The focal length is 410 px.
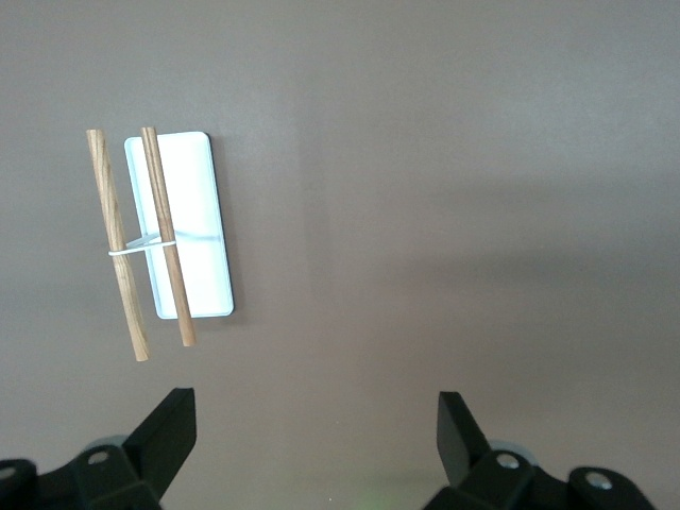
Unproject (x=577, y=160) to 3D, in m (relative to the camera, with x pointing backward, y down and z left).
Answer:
(-0.496, -0.120, -0.284)

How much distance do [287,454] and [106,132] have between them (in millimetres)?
509

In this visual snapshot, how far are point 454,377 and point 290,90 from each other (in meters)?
0.43

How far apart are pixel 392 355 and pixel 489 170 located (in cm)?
27.3

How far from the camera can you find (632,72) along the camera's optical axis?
1.546 feet

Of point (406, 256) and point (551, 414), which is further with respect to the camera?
point (551, 414)

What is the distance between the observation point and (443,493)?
0.283ft

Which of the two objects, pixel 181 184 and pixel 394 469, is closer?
pixel 181 184

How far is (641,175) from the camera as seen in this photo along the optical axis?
1.630ft

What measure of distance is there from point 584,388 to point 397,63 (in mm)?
498

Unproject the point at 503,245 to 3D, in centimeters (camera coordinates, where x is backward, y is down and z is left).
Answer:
(-52.5, -1.7, -20.4)

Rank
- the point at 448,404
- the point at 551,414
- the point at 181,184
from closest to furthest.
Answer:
1. the point at 448,404
2. the point at 181,184
3. the point at 551,414

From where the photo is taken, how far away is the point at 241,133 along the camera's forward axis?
506mm

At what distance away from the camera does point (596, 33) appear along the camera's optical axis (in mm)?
464

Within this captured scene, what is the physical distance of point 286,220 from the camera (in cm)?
53.0

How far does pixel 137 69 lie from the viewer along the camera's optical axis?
49.3 cm

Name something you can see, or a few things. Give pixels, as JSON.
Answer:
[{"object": "rack", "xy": [160, 239]}]

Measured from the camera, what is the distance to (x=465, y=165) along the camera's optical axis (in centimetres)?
50.4
